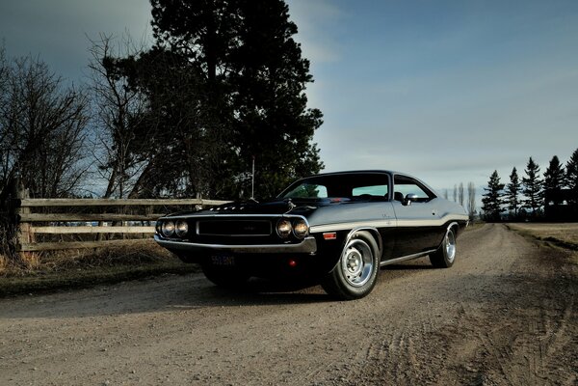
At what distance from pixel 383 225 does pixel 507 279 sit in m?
2.01

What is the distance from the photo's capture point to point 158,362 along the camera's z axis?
2680 mm

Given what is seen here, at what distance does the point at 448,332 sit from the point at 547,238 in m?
13.1

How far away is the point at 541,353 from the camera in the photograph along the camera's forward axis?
270 cm

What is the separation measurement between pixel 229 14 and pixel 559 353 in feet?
67.2

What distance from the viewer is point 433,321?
3502 millimetres

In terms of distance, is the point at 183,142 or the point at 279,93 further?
the point at 279,93

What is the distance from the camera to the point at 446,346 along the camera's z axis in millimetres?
2855

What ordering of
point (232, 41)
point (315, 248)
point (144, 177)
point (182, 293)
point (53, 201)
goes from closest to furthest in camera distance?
point (315, 248) → point (182, 293) → point (53, 201) → point (144, 177) → point (232, 41)

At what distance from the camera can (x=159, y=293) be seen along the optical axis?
5.09m

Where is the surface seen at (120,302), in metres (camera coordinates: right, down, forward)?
(-1.84, 1.20, 4.62)

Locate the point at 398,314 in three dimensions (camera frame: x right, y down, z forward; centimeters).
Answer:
(98, 109, 379)

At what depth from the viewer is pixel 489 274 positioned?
235 inches

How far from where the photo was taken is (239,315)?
388 cm

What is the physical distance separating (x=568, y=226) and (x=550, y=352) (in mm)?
35547

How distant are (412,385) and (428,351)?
1.92 ft

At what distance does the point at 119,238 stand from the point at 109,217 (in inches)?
47.2

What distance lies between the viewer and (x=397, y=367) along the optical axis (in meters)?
2.50

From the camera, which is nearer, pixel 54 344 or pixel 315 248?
pixel 54 344

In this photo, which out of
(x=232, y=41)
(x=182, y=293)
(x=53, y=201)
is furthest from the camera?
(x=232, y=41)

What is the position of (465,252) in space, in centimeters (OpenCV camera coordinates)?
(395, 132, 942)

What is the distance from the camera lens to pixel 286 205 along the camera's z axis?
4473mm

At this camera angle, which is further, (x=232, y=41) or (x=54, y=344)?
(x=232, y=41)
